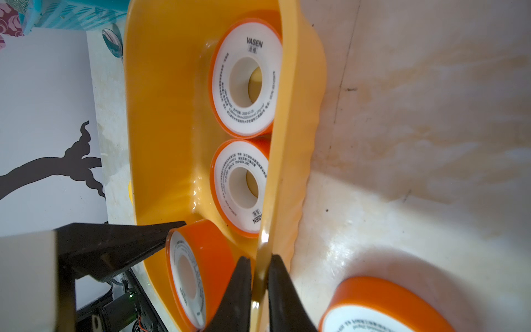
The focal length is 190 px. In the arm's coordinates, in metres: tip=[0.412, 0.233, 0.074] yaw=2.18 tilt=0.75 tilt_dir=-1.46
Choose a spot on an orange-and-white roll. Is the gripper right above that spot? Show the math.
Orange-and-white roll: pixel (238, 167)
Where the gripper would land: (310, 224)
Gap right in the picture ~ -0.051 m
Gap up in the picture ~ 0.038 m
Picture right, in the arm's axes = (cos(yaw), sin(yaw)) = (cos(2.18), sin(2.18)) = (-0.572, 0.820)
Picture up, in the arm's axes = (-sin(yaw), cos(yaw)) = (-0.820, -0.572)
Move = gap right * picture right + gap up * picture up = -0.051 * (-0.572, 0.820) + 0.038 * (-0.820, -0.572) = (-0.002, -0.064) m
New position = tip + move = (0.412, 0.233) + (-0.002, -0.064) = (0.410, 0.169) m
Distance to move = sqrt((-0.002)**2 + (-0.064)**2) = 0.064 m
Lined up (within 0.02 m)? 0.064 >= 0.02, so no
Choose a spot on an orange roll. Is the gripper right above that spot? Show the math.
Orange roll: pixel (202, 258)
Where the gripper would land: (310, 224)
Gap right in the picture ~ -0.045 m
Gap up in the picture ~ -0.012 m
Picture right, in the arm's axes = (cos(yaw), sin(yaw)) = (cos(2.18), sin(2.18)) = (-0.572, 0.820)
Picture up, in the arm's axes = (-sin(yaw), cos(yaw)) = (-0.820, -0.572)
Move = gap right * picture right + gap up * picture up = -0.045 * (-0.572, 0.820) + (-0.012) * (-0.820, -0.572) = (0.036, -0.030) m
New position = tip + move = (0.412, 0.233) + (0.036, -0.030) = (0.448, 0.203) m
Distance to move = sqrt(0.036**2 + (-0.030)**2) = 0.047 m
Lined up (within 0.02 m)? 0.047 >= 0.02, so no
